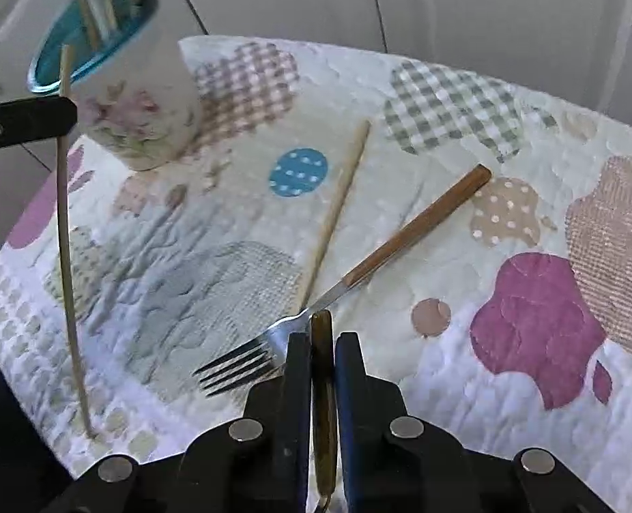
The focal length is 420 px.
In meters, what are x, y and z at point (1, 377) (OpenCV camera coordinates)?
(-0.289, 0.115, 0.297)

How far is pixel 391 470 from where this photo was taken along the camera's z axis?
73 millimetres

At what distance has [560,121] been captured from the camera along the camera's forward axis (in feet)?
0.799

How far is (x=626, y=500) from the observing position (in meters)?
0.141

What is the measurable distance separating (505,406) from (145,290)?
0.236 m

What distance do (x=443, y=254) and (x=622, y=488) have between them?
169 millimetres

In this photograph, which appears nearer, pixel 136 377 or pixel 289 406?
pixel 289 406

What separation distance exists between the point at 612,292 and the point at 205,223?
10.40 inches

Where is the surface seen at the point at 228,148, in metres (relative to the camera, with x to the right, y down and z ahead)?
(-0.067, -0.083, 0.314)

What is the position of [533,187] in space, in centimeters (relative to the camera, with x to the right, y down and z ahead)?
(13.4, -4.1, 23.3)

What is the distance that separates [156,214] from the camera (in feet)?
0.992

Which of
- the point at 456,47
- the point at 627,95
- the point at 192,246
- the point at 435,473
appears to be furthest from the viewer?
the point at 456,47

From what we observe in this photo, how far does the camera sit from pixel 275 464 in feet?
0.249

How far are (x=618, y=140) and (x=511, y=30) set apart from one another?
0.365 meters

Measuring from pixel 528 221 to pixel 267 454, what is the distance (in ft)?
0.685

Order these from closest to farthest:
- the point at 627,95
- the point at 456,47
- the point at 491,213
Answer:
the point at 491,213, the point at 627,95, the point at 456,47

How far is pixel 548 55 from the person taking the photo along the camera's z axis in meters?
0.490

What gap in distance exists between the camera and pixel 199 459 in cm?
7.2

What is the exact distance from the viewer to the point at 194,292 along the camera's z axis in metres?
0.264

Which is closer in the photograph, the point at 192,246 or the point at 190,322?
the point at 190,322

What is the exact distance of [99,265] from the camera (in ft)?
0.976

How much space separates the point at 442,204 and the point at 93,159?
323 mm

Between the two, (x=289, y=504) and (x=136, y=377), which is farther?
(x=136, y=377)
